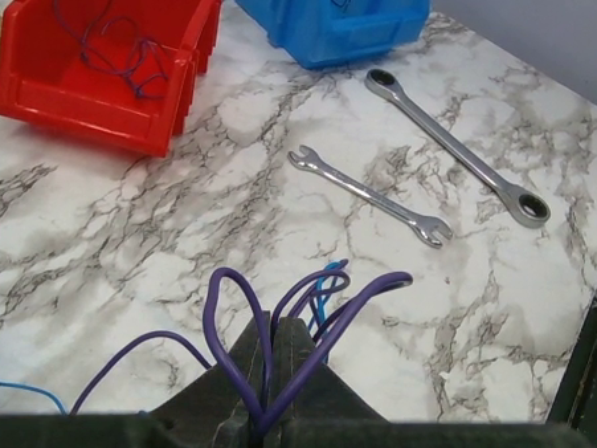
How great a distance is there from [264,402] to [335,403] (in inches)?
0.51

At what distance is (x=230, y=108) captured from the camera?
0.467m

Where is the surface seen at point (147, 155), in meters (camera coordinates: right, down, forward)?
(-0.116, -0.052, 0.403)

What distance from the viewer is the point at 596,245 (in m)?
0.473

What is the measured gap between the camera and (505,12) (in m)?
0.692

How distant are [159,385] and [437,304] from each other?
20.6 cm

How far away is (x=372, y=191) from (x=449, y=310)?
0.119 meters

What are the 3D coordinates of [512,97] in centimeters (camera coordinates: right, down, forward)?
(25.0, -14.6, 61.2)

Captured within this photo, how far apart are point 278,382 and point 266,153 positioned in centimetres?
35.9

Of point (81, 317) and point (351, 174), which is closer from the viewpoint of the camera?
point (81, 317)

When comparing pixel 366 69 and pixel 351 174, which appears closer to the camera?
pixel 351 174

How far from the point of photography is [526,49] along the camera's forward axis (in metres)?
0.697

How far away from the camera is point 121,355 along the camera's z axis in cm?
29.4

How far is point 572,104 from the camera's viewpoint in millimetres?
641

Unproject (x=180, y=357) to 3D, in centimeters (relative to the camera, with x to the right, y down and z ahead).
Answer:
(-7.0, 7.9, 30.2)

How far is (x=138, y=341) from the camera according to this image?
0.992ft

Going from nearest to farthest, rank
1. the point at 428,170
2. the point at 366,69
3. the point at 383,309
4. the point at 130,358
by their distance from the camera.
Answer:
the point at 130,358 → the point at 383,309 → the point at 428,170 → the point at 366,69

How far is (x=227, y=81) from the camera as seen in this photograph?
0.490 metres

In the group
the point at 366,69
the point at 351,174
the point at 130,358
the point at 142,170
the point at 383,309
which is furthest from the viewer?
the point at 366,69

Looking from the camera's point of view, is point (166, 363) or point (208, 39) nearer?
point (166, 363)

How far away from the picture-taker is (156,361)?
298 millimetres

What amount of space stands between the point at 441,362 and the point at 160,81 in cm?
32.7

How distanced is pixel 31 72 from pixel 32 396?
0.235m
